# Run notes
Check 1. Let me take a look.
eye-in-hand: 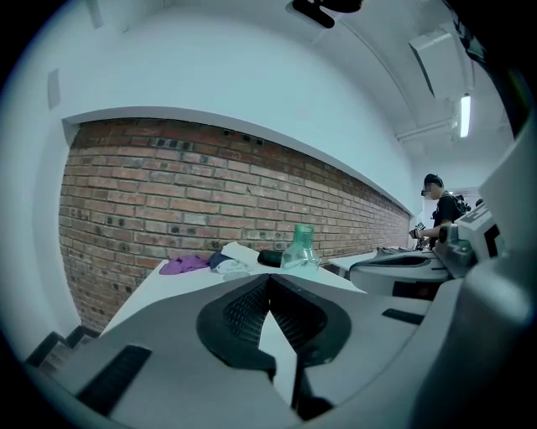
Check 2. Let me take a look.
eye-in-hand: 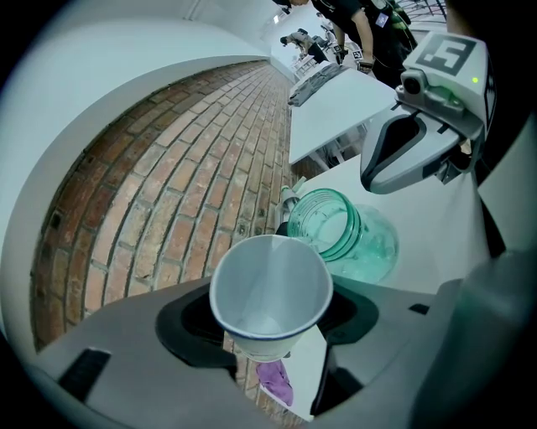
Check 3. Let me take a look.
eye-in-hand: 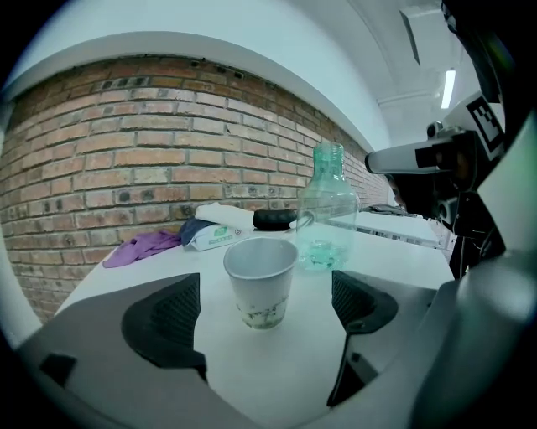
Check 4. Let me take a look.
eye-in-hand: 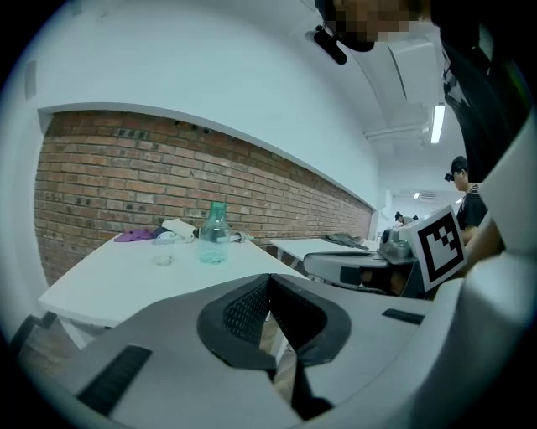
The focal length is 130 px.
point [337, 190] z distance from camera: 1640 mm.
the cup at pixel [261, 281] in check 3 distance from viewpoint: 78 mm.
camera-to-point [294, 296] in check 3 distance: 153 mm.
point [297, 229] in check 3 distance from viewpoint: 261 mm.
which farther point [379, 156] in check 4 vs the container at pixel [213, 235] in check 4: Point [379, 156] in check 4.
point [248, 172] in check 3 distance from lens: 467 mm.
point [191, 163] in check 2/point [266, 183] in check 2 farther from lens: Point [266, 183] in check 2.
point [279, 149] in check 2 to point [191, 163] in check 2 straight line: 520 mm.
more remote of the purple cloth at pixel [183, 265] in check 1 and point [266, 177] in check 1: Point [266, 177] in check 1.
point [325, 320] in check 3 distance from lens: 111 mm.
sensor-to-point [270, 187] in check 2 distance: 545 mm.
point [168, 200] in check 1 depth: 488 mm.
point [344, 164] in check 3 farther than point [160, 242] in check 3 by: 637 mm.
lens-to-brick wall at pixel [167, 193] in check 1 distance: 486 mm.
